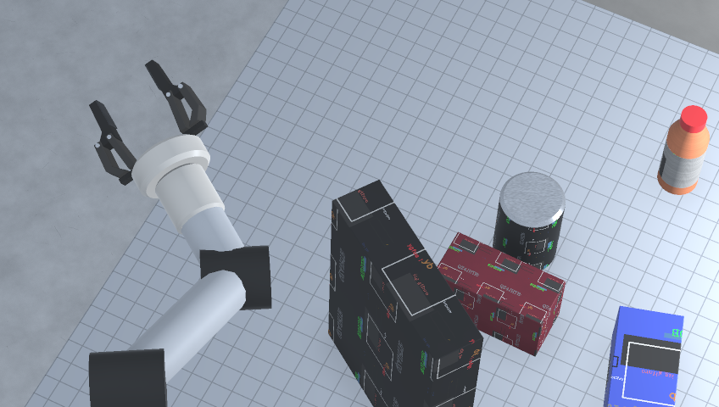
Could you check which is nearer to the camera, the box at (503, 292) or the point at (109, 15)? the box at (503, 292)
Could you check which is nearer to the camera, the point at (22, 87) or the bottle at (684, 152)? the bottle at (684, 152)
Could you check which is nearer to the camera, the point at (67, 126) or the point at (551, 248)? the point at (551, 248)
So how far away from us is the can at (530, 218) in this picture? 240 cm
